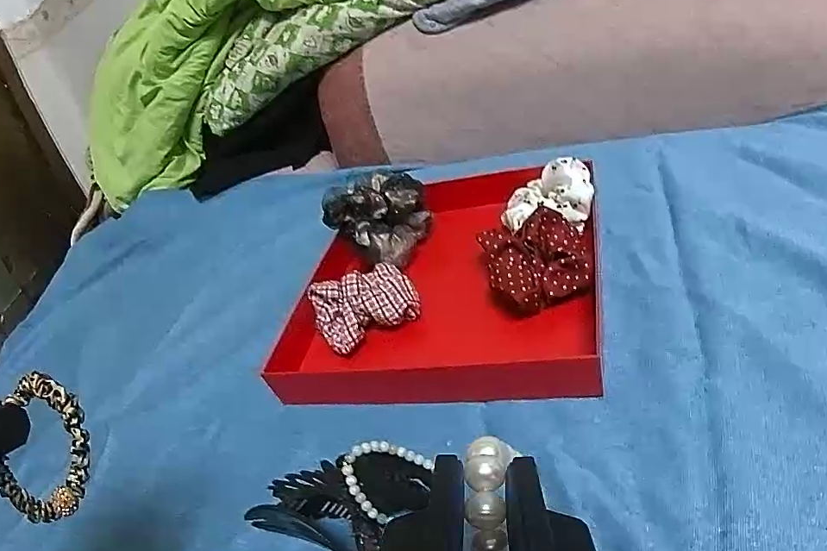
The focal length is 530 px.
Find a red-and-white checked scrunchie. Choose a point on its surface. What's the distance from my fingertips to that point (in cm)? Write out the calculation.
Where the fingertips would meet: pixel (481, 479), depth ≈ 12.9 cm
Red-and-white checked scrunchie: pixel (382, 297), depth ≈ 39.2 cm
Forward = object depth - fingertip depth = 39.2 - 12.9 = 26.3 cm
Right of the fingertips ≈ -7.1 cm
Down from the fingertips ≈ -6.3 cm
Distance = √(forward² + right² + down²) = √(26.3² + (-7.1)² + (-6.3)²) = 28.0 cm
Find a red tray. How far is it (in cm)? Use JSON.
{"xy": [454, 293], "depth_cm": 41.8}
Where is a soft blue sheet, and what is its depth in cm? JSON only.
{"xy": [798, 437], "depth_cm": 25.1}
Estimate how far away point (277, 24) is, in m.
0.625
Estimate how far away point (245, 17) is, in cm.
64.1
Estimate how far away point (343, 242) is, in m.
0.476
